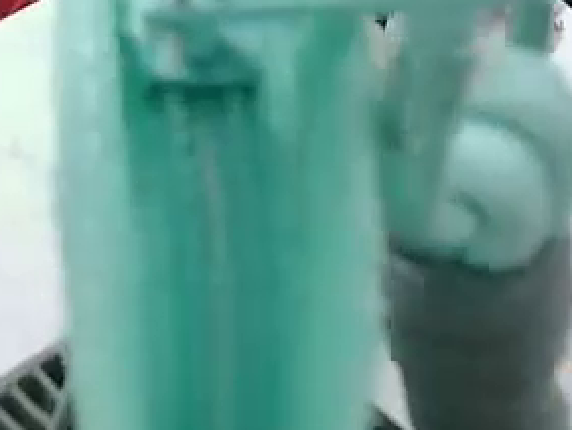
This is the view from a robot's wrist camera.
- In this image, which is closer: the spot at column 37, row 309 or the spot at column 33, row 167?
= spot at column 37, row 309
- Compute the norm of the vector from the spot at column 37, row 309 to the spot at column 33, row 167. (in millimetres)
= 87
- Work out how far the spot at column 51, row 335 is from the camera's viewpoint. (in millimetres)
= 307
- The spot at column 41, row 230 — depth? (in millimetres)
= 351
- Tell me the distance from the viewpoint to the spot at column 35, row 25. (in millimetres)
= 482
- Using depth, how far is the spot at column 41, row 230 from the spot at column 45, row 201? (in millimetres)
= 18
